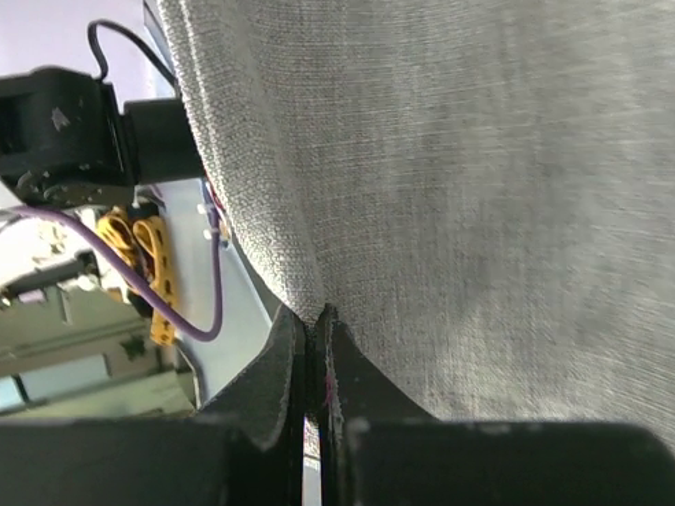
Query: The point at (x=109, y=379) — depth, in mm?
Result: 5645 mm.
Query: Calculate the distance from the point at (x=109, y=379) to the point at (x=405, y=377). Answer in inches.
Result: 241.3 in.
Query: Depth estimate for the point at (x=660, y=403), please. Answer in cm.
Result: 14.9 cm.
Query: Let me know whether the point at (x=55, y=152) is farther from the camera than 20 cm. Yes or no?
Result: Yes.
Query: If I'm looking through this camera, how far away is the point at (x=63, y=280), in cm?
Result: 134.1 cm.
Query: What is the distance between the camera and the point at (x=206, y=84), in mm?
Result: 133 mm.
